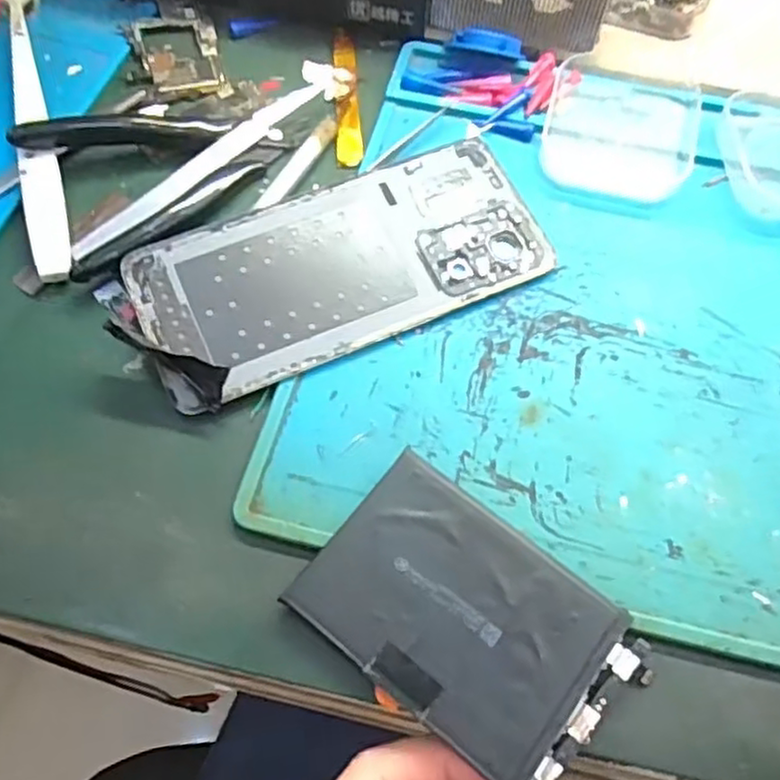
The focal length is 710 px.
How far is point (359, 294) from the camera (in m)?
0.273
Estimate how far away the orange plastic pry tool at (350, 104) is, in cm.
32.8
